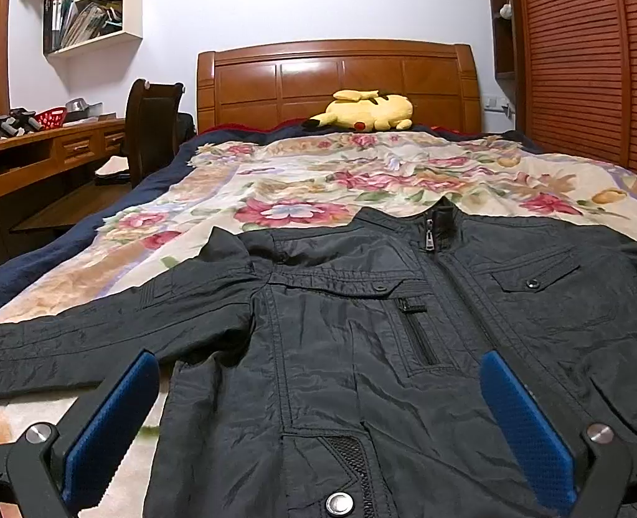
Prompt: What depth does the camera see point (235, 201) at? Answer in cm. Roughly is fine. Tell me briefly.
Response: 76 cm or so.

Prompt: Find the depth of point (506, 40). Answer in cm. Roughly is fine. Tell me briefly.
Response: 155 cm, roughly.

Prompt: Estimate how far point (167, 321) lies from point (94, 332) in the physical scene. Answer in cm. Roughly is fine. Tell me briefly.
Response: Just about 8 cm.

Prompt: From where this photo was taken, how far away is point (173, 80)? Answer in cm. Roughly is fine. Tell me briefly.
Response: 174 cm, roughly.

Prompt: Could you estimate how far point (143, 96) is from the camera? Answer in cm. Roughly is fine. Tell me briefly.
Response: Its depth is about 106 cm.

Prompt: From where this photo was taken, how far away is point (167, 321)? Answer in cm. Roughly is fine. Tell me briefly.
Response: I'd estimate 32 cm.

Prompt: Depth estimate for point (468, 123), please. Answer in cm. Roughly is fine. Tell me briefly.
Response: About 173 cm.

Prompt: Let me know the depth of point (94, 332). Answer in cm. Roughly is fine. Tell me briefly.
Response: Around 31 cm.

